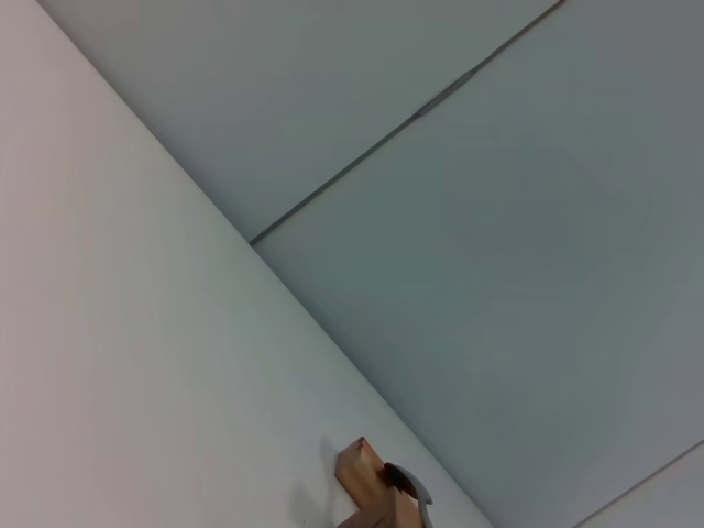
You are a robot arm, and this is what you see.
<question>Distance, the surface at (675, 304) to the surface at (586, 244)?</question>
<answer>3.9 inches.</answer>
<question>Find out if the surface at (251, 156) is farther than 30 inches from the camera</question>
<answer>No.</answer>
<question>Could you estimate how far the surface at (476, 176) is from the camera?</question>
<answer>20.1 inches.</answer>
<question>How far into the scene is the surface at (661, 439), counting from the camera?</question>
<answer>23.8 inches.</answer>
